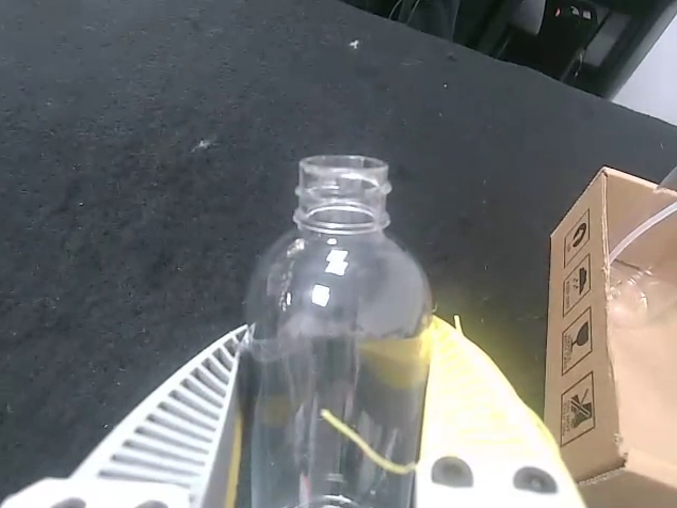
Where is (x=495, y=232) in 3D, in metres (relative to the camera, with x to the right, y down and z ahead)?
(0.090, -0.013, 0.281)

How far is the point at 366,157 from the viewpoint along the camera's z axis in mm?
298

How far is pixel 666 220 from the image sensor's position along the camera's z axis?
23.1cm

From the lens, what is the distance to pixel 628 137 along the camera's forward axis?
37.0 cm

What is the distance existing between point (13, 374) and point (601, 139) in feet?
1.267

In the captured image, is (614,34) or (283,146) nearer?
(283,146)

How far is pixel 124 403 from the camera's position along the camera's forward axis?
18.4cm

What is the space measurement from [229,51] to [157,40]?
0.160 ft

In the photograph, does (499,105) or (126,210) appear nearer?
(126,210)

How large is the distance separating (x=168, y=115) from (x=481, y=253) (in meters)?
0.197

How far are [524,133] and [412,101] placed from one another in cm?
8.2

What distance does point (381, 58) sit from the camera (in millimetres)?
367

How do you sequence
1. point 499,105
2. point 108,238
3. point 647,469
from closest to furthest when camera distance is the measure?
point 647,469, point 108,238, point 499,105

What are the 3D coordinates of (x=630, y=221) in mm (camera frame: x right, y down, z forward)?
(148, -17, 250)

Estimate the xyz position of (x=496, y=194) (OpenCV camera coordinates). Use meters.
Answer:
(0.097, -0.036, 0.301)

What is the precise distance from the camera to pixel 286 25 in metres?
0.369

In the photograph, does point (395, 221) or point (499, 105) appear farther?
point (499, 105)

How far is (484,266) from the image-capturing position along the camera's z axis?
26.4 cm

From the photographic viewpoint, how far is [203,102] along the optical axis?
11.67 inches

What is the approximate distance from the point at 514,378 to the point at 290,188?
0.148m

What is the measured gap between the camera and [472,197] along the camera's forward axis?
0.295 metres

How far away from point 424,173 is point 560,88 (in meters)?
0.177

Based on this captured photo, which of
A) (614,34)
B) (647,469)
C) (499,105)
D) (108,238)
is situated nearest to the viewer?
(647,469)
